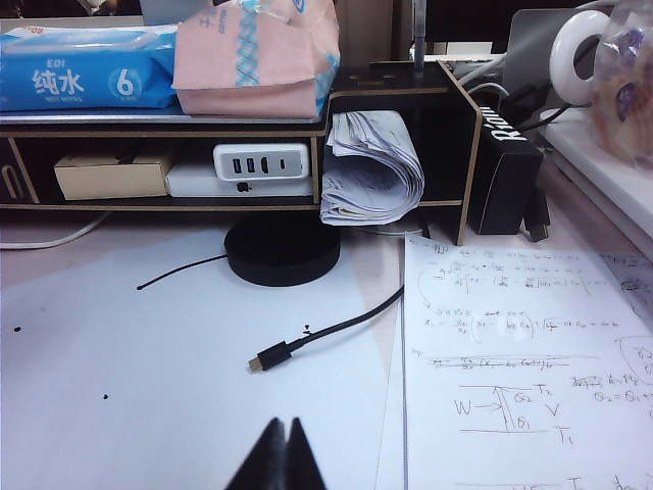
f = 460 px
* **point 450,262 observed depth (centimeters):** 39
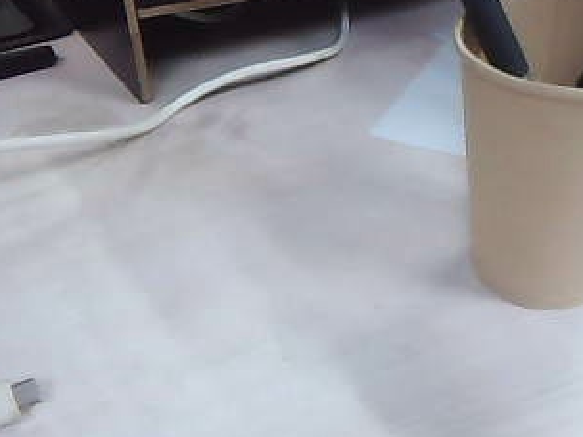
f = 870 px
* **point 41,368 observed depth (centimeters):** 29
